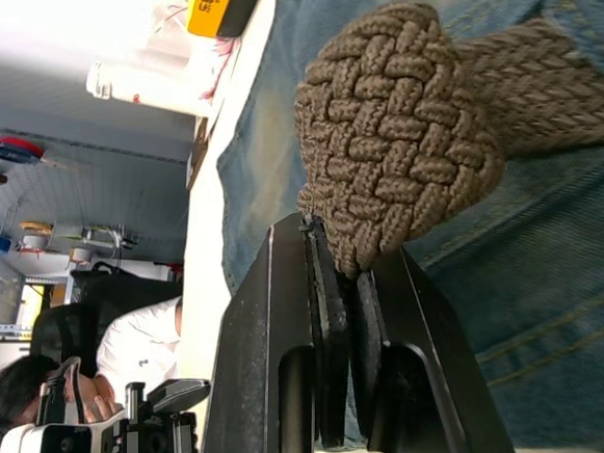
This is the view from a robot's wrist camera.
Seen from the camera, pixel (126, 445) lies at a depth of 26.4 centimetres.
Seen from the camera, pixel (550, 68) lies at a depth of 9.5 centimetres.
Seen from the camera, pixel (504, 68) lies at a depth of 9.5 centimetres.
